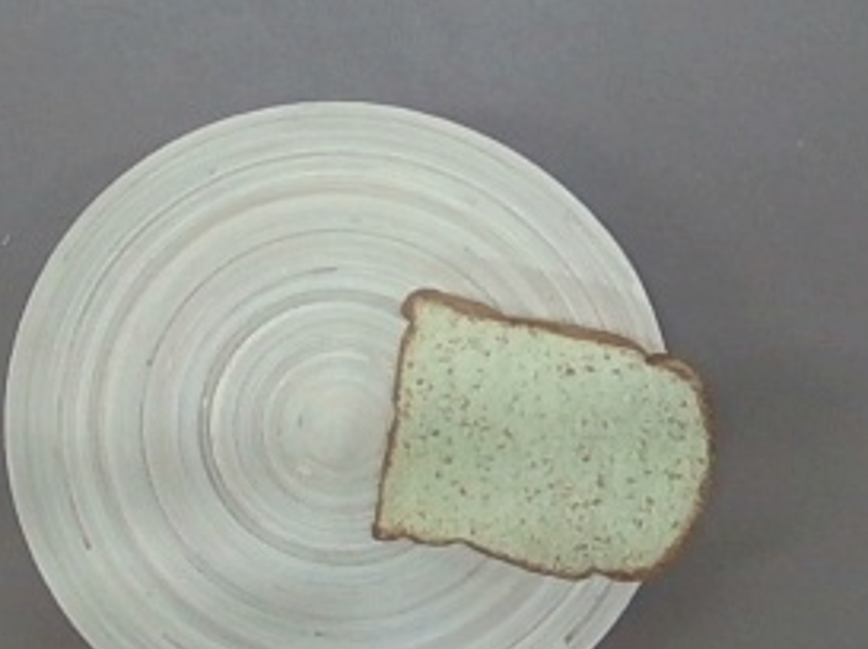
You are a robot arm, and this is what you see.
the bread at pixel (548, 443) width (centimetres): 14
